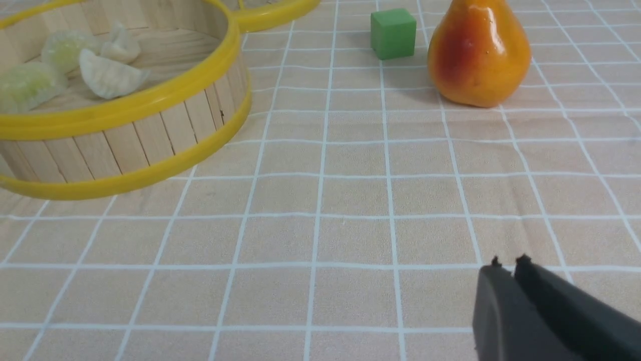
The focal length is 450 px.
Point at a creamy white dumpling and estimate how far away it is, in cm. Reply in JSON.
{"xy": [112, 78], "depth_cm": 35.7}
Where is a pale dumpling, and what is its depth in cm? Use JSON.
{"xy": [67, 41], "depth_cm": 40.1}
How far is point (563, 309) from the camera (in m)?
0.088
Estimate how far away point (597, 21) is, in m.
0.489
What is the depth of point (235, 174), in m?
0.335
